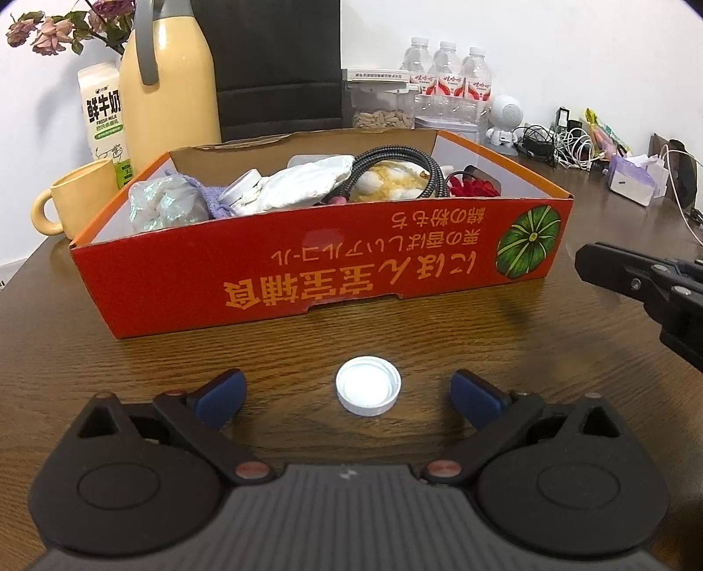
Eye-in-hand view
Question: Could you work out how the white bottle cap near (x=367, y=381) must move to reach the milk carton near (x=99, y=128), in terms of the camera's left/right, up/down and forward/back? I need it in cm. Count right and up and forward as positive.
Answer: (-39.7, +29.8, +20.1)

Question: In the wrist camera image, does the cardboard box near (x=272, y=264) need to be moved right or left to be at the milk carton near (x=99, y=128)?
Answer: left

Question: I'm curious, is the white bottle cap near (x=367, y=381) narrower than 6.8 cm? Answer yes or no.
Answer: yes

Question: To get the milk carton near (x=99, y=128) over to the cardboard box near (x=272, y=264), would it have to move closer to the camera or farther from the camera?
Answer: closer

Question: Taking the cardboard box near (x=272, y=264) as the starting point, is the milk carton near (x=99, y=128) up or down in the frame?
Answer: up

